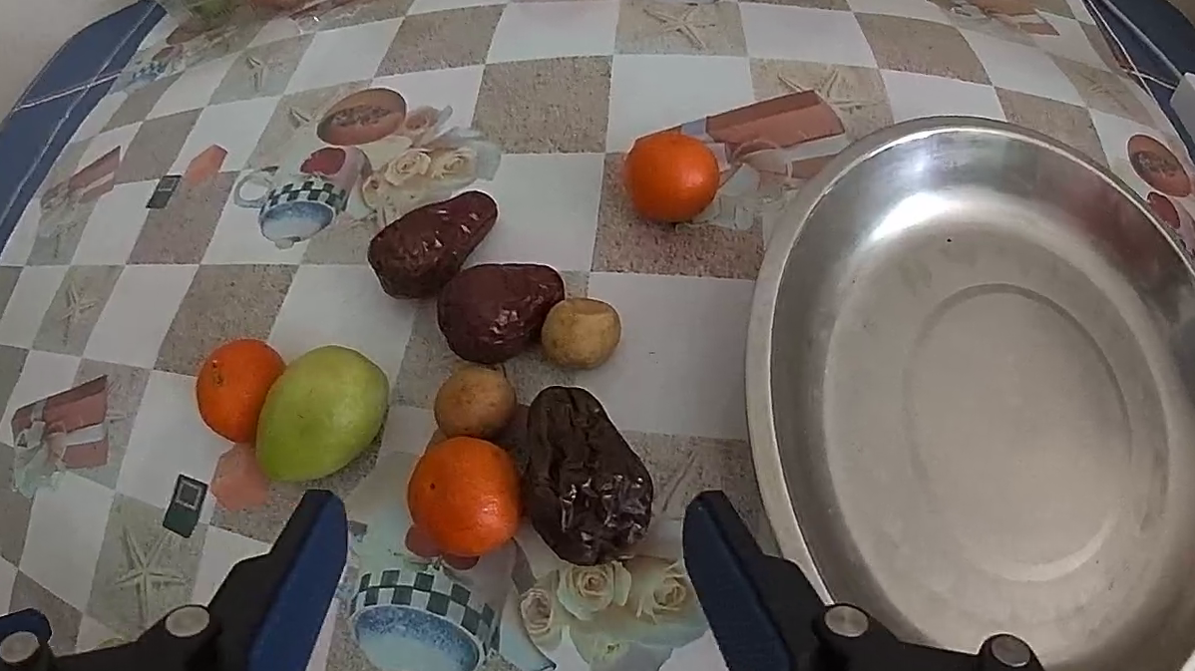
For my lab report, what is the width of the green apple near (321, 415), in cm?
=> Approximately 3.6 centimeters.
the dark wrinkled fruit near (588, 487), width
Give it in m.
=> My estimate is 0.034 meters.
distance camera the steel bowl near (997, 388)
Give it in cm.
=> 16.7 centimeters or so.
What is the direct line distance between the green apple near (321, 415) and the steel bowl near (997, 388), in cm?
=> Estimated: 23.4 centimeters.
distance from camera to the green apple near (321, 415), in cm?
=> The camera is 18.6 centimeters from the green apple near (321, 415).
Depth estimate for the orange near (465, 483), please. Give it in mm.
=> It's roughly 169 millimeters from the lens.
